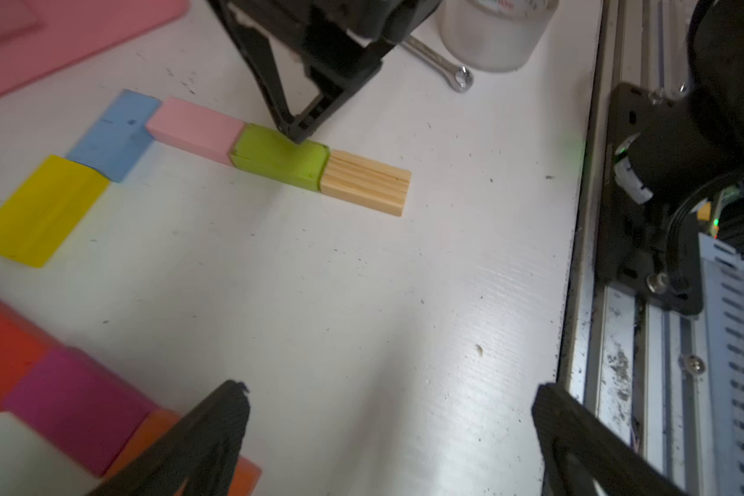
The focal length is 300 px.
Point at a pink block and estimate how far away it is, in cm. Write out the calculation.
Pixel: (184, 124)
Opposite edges: (154, 114), (234, 142)
Size in pixels = sqrt((234 - 154)^2 + (142 - 114)^2) = 85 px
Physical size ≈ 5.8 cm
Depth = focal length * physical size / size in pixels = 300 * 5.8 / 85 = 20.5 cm
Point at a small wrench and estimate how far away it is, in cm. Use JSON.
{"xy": [457, 73], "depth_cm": 26.5}
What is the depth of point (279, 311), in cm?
17.8
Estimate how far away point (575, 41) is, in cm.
31.1
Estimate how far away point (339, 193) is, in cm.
20.6
